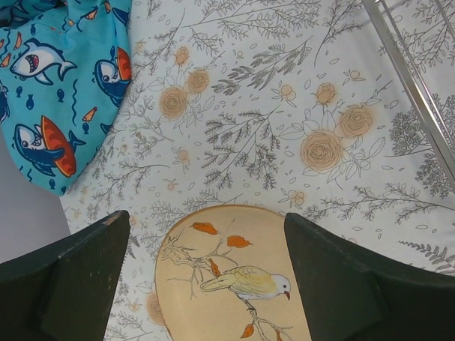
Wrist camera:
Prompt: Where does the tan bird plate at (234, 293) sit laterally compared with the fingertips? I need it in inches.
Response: Right: 1.1 in.

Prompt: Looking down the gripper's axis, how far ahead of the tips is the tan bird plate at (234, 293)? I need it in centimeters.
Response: 3.3 cm.

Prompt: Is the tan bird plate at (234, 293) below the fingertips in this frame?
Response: Yes.

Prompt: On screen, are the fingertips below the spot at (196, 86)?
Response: Yes.

